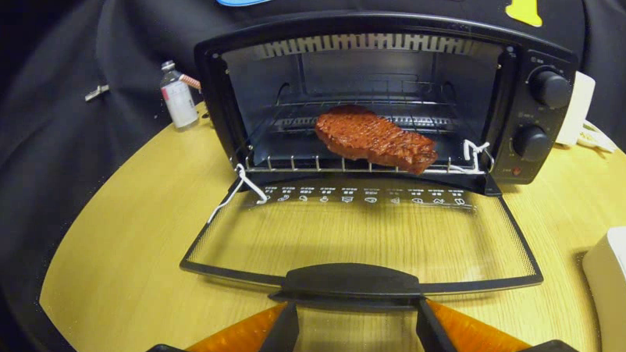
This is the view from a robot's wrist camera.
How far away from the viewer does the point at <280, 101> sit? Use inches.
13.2 in
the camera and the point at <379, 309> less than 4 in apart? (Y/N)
N
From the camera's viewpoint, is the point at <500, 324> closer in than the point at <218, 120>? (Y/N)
Y
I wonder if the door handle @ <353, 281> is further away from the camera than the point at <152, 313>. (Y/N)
N
